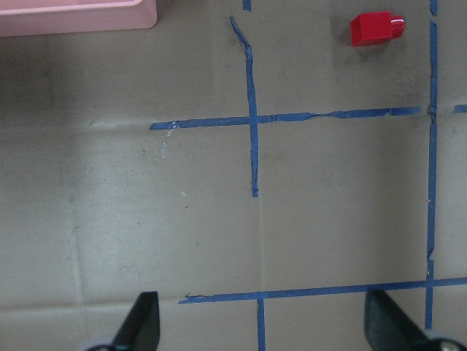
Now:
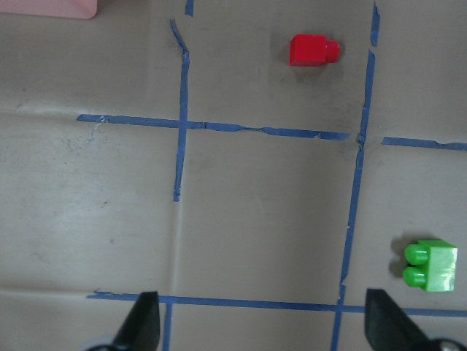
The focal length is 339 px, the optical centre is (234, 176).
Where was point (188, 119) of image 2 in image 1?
[258, 114]
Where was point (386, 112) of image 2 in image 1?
[454, 79]
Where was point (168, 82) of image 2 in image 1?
[234, 80]
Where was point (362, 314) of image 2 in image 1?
[452, 287]
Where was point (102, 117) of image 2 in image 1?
[174, 123]
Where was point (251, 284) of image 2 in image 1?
[338, 270]
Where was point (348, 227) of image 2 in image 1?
[429, 200]
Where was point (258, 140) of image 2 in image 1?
[329, 125]
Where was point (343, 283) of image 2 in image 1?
[430, 258]
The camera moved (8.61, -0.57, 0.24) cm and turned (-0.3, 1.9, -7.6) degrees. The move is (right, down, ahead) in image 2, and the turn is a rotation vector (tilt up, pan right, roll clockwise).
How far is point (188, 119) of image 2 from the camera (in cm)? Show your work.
Same point in image 1: (258, 114)
Lens distortion: small
Corrected for the turn = (258, 114) rotated by (0.3, -1.9, 7.6) degrees = (255, 115)
Shift in x = 255 - 188 = 67 px
Pixels from centre = 255 - 234 = 21 px
Depth = (focal length * move right - pixels from centre * move ahead) / shift = (339 * 8.61 - 21 * 0.24) / 67 = (2918.79 - 5.04) / 67 = 2913.75 / 67 = 43.5 cm
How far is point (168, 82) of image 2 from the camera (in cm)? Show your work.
Same point in image 1: (234, 80)
Lens distortion: small
Corrected for the turn = (234, 80) rotated by (0.3, -1.9, 7.6) degrees = (236, 78)
Shift in x = 236 - 168 = 68 px
Pixels from centre = 236 - 234 = 2 px
Depth = (focal length * move right - pixels from centre * move ahead) / shift = (339 * 8.61 - 2 * 0.24) / 68 = (2918.79 - 0.48) / 68 = 2918.31 / 68 = 42.9 cm
